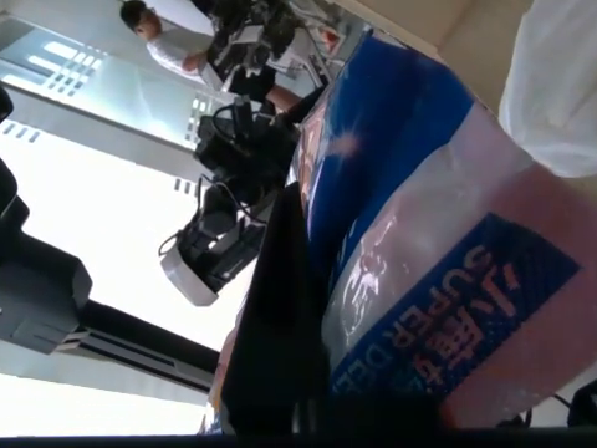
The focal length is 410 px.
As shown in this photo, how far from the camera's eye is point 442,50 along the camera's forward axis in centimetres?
78.6

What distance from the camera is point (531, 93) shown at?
420mm

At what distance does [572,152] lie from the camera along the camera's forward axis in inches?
15.67

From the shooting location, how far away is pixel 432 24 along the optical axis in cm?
75.7

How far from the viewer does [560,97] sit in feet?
1.423

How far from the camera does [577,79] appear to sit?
0.435 metres

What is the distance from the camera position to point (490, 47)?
67.1cm

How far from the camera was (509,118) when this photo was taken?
416 millimetres
